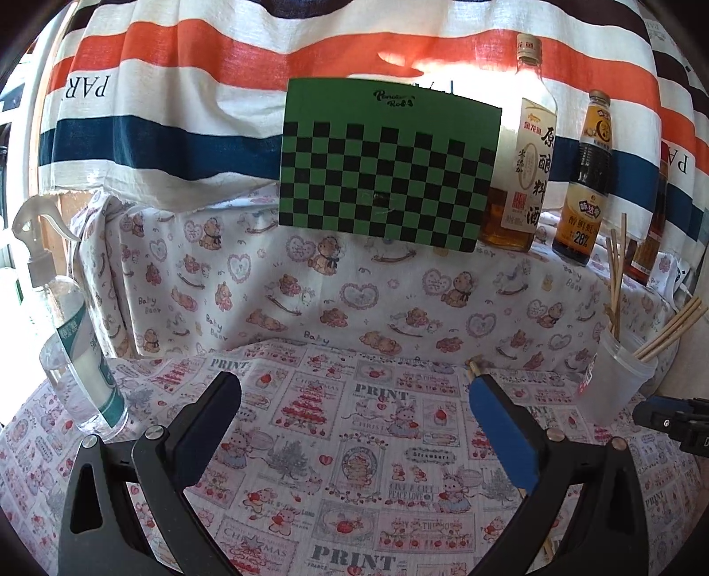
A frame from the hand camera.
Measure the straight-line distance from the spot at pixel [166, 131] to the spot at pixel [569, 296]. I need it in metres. 0.501 metres
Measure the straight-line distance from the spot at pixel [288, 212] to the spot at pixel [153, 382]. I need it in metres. 0.238 metres
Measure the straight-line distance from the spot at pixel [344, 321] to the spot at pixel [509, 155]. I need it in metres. 0.240 metres
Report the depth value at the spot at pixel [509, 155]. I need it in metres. 0.201 metres
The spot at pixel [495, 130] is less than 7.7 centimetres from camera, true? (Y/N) N
